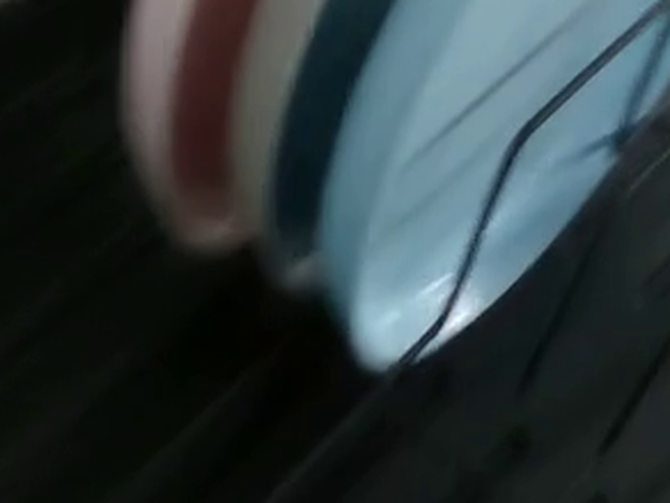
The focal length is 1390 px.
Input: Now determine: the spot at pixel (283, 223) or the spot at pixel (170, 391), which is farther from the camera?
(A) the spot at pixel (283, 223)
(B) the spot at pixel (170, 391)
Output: (B)
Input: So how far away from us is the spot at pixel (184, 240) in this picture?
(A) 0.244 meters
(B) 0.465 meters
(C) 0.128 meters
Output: (B)
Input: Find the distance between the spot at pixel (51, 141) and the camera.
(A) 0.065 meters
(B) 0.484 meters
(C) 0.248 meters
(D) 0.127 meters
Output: (B)
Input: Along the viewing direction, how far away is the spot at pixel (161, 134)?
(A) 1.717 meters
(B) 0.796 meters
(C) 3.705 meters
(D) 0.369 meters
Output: (D)
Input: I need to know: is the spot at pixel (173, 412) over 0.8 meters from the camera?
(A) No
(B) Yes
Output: (A)
